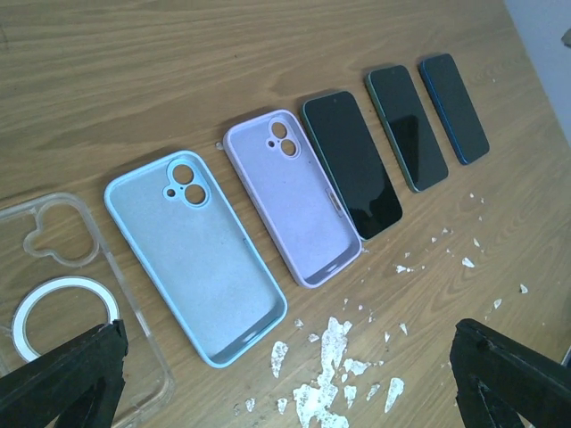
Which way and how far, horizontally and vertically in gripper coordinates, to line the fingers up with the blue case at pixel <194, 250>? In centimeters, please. 6.7 cm to the left, 6.1 cm down
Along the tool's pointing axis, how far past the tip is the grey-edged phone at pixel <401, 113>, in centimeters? 34.0 cm
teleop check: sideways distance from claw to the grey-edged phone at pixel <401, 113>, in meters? 0.134 m to the right
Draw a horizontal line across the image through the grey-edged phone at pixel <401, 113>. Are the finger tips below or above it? below
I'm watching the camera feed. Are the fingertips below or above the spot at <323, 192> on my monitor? below
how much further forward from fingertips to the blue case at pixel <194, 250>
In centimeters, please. 15.1 cm
